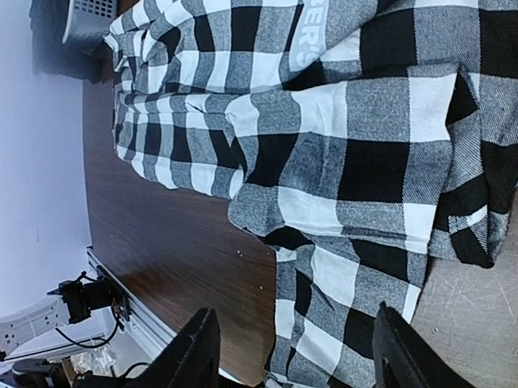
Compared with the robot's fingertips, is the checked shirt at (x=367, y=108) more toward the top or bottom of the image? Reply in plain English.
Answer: The checked shirt at (x=367, y=108) is closer to the top edge than the robot's fingertips.
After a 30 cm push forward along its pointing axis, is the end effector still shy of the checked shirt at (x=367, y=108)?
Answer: No
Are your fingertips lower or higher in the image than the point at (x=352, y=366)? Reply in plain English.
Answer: The fingertips are higher in the image.
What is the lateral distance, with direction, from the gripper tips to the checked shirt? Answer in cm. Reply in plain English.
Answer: The side-to-side move that centers the gripper on the checked shirt is 4 cm right.
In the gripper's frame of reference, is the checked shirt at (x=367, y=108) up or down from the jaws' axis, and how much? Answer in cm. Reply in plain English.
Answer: The TCP, moving up or down in the gripper's frame to center on the checked shirt at (x=367, y=108), needs to go 3 cm up.
